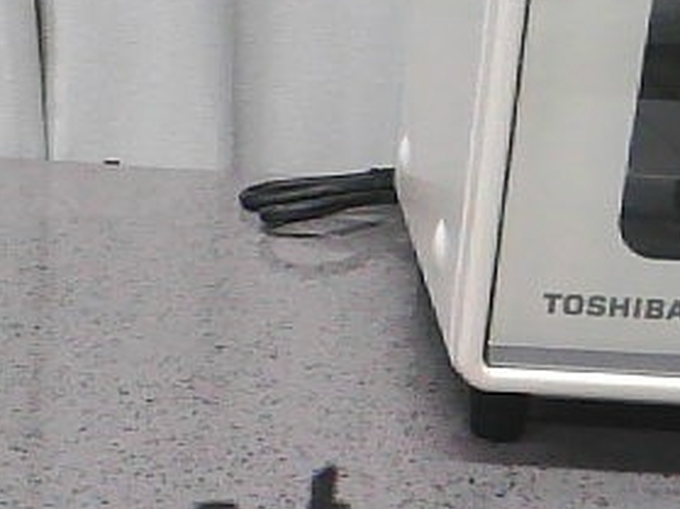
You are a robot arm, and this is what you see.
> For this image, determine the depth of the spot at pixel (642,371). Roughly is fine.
approximately 35 cm
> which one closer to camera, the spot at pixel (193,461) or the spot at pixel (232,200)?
the spot at pixel (193,461)
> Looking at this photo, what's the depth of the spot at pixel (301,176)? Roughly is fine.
approximately 68 cm
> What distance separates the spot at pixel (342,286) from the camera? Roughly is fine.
approximately 50 cm
